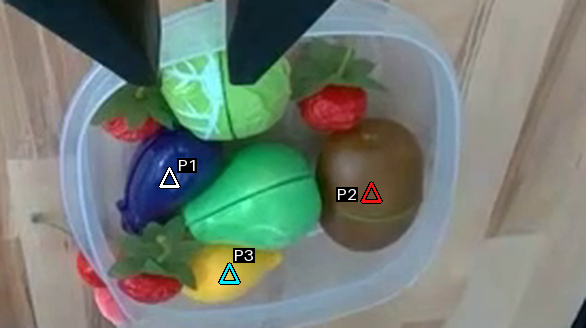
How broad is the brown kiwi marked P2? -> 4.6 centimeters.
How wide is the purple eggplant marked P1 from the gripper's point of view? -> 2.9 centimeters.
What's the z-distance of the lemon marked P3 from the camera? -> 31.2 centimeters.
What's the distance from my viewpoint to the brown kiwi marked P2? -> 30.6 centimeters.
